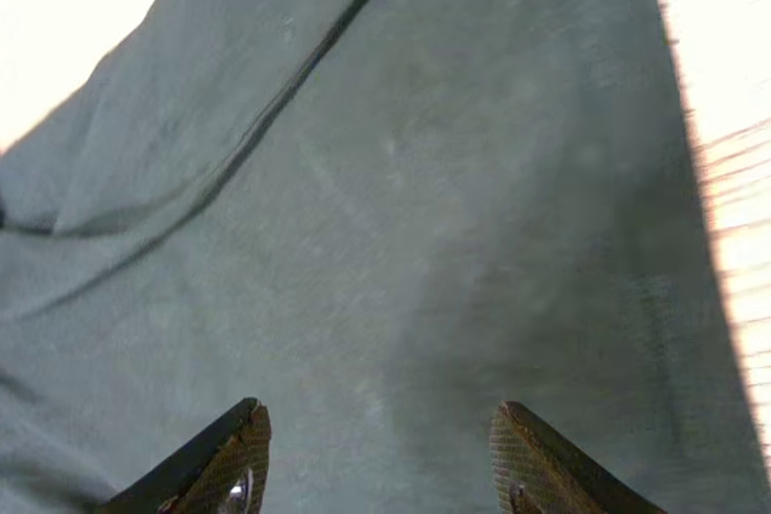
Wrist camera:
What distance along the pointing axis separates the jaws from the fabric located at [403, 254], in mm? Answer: 83mm.
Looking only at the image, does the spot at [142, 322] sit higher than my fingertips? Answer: Yes.
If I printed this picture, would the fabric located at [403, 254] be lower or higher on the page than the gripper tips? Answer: Higher.
